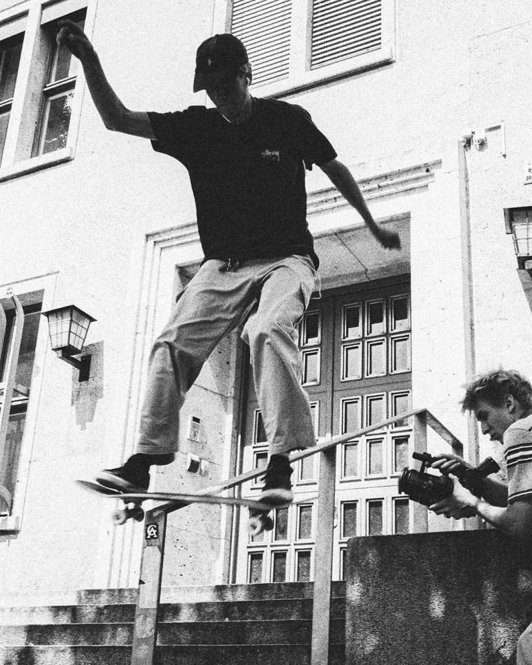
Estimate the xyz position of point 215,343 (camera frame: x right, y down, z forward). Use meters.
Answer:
(-0.20, 0.04, 3.52)

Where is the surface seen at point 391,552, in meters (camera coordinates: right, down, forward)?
(0.49, 0.86, 3.57)

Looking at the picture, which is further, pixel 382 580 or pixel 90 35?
pixel 90 35

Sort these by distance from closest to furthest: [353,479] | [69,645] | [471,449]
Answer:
[69,645], [471,449], [353,479]

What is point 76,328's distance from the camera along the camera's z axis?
7.47 m

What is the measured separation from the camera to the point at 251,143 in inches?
139

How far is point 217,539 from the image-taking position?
707cm

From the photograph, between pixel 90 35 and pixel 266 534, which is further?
pixel 90 35

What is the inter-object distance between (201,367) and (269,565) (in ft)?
12.2

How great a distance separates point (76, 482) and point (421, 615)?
1383 mm

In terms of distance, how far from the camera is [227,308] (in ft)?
11.5

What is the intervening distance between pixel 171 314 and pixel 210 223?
39cm

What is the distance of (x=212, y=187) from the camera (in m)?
3.56

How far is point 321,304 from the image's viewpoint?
7.52m

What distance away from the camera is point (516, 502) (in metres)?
3.26

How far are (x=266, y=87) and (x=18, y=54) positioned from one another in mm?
3542

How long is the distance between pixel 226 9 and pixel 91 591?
518cm

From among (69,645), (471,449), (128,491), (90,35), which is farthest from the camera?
(90,35)

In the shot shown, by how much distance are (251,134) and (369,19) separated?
14.8 feet

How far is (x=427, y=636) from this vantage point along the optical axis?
3.40 m

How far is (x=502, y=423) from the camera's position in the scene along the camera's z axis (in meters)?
3.95

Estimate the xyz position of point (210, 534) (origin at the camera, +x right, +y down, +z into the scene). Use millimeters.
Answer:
(-425, 1559, 7027)
